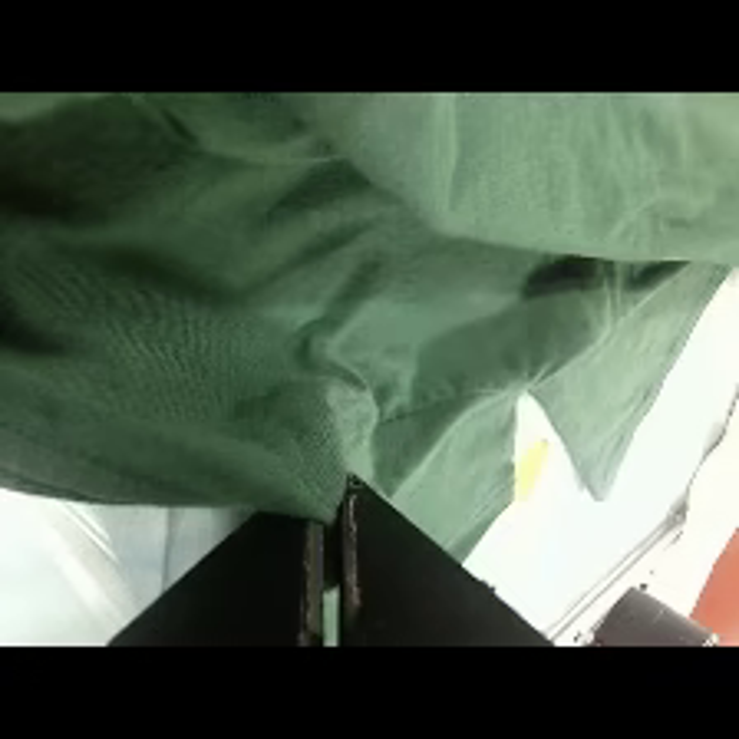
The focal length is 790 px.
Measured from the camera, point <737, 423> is 27.7 inches away.
